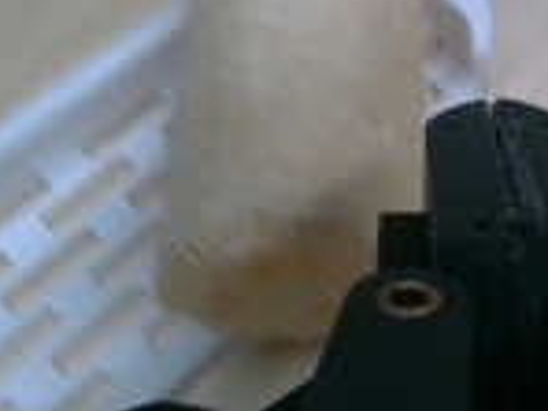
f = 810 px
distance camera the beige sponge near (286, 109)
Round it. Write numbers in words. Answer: Fourteen centimetres.
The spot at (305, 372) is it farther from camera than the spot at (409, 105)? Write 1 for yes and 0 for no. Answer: 1
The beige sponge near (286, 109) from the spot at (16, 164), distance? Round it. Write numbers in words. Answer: Eight centimetres.
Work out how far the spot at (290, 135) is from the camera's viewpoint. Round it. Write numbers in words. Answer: Thirteen centimetres.
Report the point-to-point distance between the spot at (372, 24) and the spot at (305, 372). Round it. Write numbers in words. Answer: Seven centimetres.
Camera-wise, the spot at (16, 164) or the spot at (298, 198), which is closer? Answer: The spot at (298, 198).
